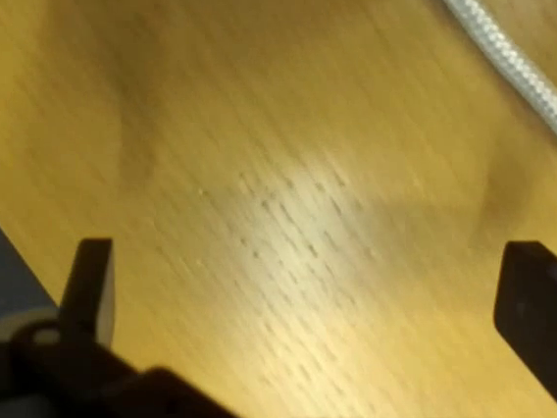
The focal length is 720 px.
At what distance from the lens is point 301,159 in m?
0.189

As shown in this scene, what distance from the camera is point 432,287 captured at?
0.202 m

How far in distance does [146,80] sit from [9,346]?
9.1 centimetres

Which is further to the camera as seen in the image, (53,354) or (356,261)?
(356,261)

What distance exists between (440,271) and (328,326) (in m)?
0.035

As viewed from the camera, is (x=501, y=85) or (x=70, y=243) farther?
(x=70, y=243)

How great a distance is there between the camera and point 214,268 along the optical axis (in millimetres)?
205

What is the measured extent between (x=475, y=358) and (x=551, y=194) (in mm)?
52

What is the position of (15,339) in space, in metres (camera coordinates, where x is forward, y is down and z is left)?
(0.111, 0.021, 0.042)

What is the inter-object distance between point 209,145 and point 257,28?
33 millimetres

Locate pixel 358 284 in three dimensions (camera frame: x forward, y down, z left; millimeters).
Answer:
(204, 20, -21)

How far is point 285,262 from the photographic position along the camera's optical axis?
0.202 meters

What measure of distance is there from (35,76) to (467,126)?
0.111 metres

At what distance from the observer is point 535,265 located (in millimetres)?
154

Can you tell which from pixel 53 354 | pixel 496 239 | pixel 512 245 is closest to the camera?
pixel 53 354

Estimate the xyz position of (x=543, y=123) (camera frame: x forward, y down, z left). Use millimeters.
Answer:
(181, -21, -62)

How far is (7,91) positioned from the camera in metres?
0.187

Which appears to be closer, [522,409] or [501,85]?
[501,85]

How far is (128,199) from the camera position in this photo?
0.649ft

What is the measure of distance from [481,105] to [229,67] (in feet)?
0.200

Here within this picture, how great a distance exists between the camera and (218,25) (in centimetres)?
17.5

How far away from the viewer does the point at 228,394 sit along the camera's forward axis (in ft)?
0.735

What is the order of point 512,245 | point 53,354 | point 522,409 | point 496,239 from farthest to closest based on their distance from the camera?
point 522,409
point 496,239
point 512,245
point 53,354
